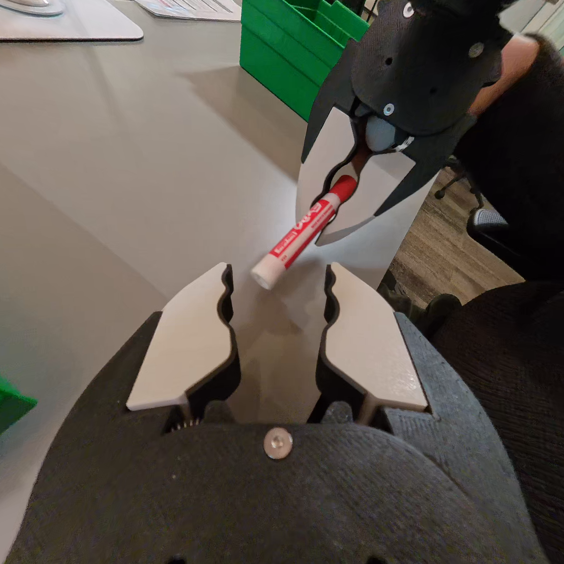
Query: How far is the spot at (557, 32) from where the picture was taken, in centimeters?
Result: 347.3 centimeters
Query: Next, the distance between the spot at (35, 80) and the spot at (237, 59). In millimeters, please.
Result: 307 millimeters
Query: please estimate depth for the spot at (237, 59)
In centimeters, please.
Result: 41.4 centimeters
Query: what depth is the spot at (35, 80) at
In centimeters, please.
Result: 23.9 centimeters
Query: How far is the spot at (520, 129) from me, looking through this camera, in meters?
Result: 0.196 meters
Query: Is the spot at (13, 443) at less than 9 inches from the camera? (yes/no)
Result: yes
